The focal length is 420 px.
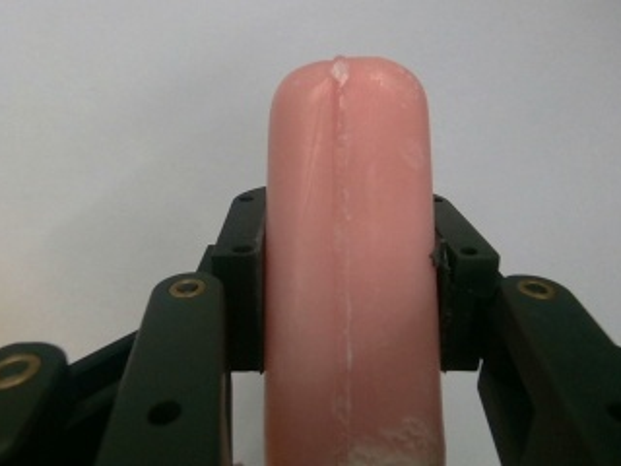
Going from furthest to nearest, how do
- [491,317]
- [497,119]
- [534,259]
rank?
1. [497,119]
2. [534,259]
3. [491,317]

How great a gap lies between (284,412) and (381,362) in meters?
0.02

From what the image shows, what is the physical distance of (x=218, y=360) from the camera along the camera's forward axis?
0.06 m

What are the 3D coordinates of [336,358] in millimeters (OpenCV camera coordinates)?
(5, 23, 77)

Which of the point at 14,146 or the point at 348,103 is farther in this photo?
the point at 14,146

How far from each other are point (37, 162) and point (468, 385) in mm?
226

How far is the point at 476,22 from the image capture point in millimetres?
248

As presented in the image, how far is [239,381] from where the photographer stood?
0.18m

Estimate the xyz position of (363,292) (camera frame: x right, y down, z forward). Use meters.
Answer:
(0.010, 0.011, 0.079)

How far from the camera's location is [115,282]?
18.8 cm

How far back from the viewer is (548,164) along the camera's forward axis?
0.22m

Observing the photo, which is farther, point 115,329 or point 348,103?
point 115,329

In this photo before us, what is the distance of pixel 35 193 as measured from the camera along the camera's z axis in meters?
0.20

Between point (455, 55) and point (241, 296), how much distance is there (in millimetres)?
217

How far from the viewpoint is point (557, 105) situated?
0.767 feet

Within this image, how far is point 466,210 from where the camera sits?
0.21 m

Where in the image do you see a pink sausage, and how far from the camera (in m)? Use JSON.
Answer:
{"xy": [346, 255], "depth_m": 0.080}

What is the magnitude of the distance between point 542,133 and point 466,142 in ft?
0.14
